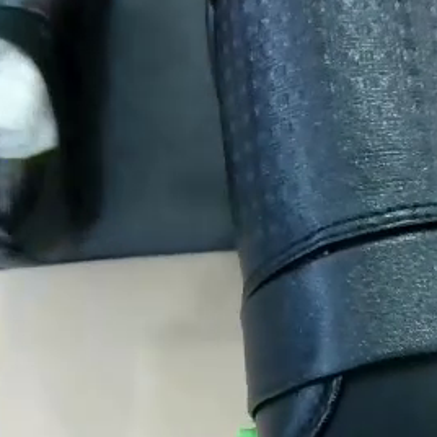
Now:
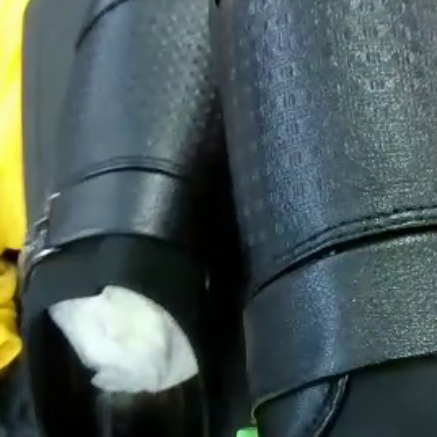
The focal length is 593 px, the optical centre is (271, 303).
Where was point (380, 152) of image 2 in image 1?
moved
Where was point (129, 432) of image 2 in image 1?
[17, 193]
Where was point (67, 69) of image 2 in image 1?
out of view
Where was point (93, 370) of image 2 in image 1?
out of view
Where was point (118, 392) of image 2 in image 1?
[7, 161]
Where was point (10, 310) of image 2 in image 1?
out of view
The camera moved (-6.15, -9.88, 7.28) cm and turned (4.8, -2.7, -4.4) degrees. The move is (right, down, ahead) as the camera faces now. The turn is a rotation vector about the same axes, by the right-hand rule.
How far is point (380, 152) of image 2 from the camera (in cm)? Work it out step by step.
Same point in image 1: it moved, so can't triangulate
Depth by eye: about 10.1 cm
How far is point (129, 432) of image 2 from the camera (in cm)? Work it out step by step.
Same point in image 1: (17, 193)
Lens distortion: too large to triangulate
Depth by eye: about 23.9 cm
